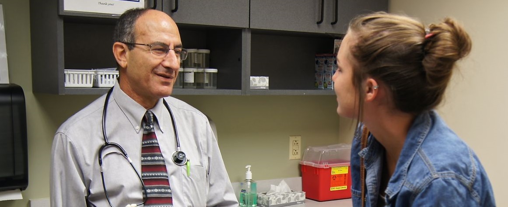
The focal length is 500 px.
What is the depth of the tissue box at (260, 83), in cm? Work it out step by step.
Edge pixels: (250, 82), (268, 82)
True size ≈ 9.1 cm
Size in pixels = 268 − 250 = 18 px
Distance from the camera = focal length × true size / size in pixels = 500 × 9.1 / 18 = 252.8 cm
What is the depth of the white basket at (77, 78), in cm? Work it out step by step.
Edge pixels: (64, 78), (94, 78)
True size ≈ 11.7 cm
Size in pixels = 94 − 64 = 30 px
Distance from the camera = focal length × true size / size in pixels = 500 × 11.7 / 30 = 195.0 cm
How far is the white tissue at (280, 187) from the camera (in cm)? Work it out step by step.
Edge pixels: (266, 193), (291, 189)
True size ≈ 13.2 cm
Size in pixels = √((291 − 266)² + (193 − 189)²) = 25 px
Distance from the camera = focal length × true size / size in pixels = 500 × 13.2 / 25 = 264.0 cm
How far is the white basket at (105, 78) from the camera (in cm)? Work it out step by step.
Edge pixels: (94, 76), (118, 76)
True size ≈ 9.7 cm
Size in pixels = 118 − 94 = 24 px
Distance from the camera = focal length × true size / size in pixels = 500 × 9.7 / 24 = 202.1 cm
